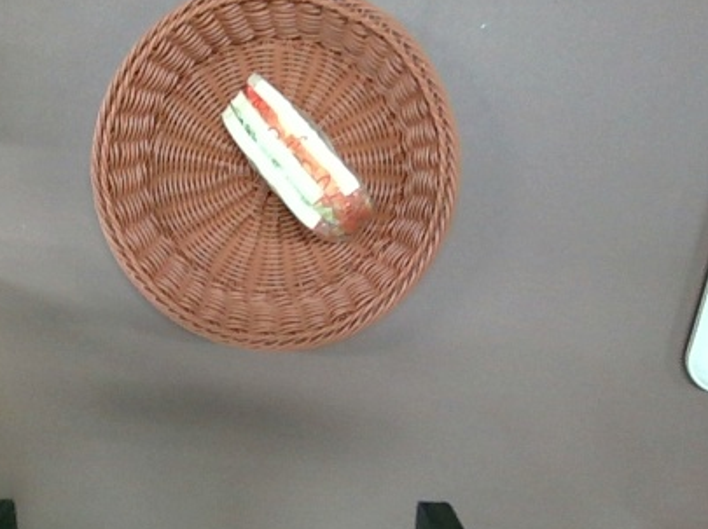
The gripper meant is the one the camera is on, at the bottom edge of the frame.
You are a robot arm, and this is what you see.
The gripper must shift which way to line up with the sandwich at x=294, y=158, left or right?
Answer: I'm going with right.
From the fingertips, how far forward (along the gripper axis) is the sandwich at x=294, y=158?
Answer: 352 mm ahead.
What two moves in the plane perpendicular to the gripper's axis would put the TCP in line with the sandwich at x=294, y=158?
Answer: Shift 30 mm right and 96 mm up.
